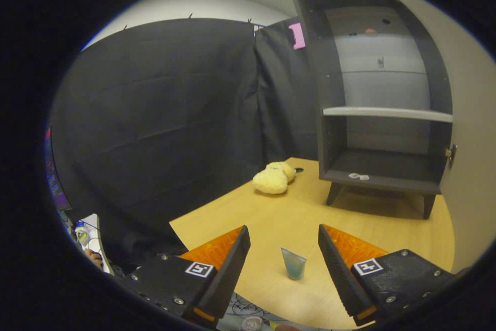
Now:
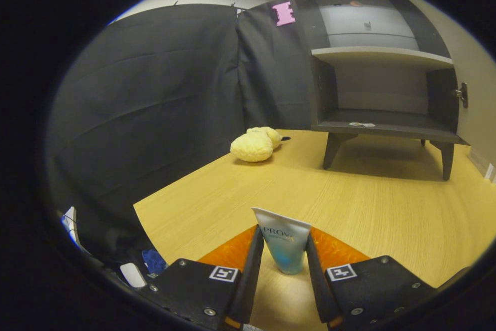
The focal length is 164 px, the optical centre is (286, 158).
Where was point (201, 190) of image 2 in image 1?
[228, 216]
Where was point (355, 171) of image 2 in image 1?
[352, 207]
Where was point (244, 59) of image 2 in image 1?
[263, 84]
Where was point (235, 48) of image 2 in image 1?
[254, 71]
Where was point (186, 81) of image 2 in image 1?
[209, 107]
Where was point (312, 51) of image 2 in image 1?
[323, 110]
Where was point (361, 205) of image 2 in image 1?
hidden
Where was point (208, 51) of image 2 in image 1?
[228, 76]
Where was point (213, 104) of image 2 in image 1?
[235, 130]
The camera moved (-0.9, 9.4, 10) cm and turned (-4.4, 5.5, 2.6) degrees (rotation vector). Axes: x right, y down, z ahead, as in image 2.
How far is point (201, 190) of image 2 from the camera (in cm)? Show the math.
Same point in image 1: (228, 216)
Lens distortion: too large to triangulate
Depth by eye ≈ 36.9 cm
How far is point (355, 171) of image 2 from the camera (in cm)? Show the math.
Same point in image 1: (352, 207)
Lens distortion: too large to triangulate
Depth by eye ≈ 39.1 cm
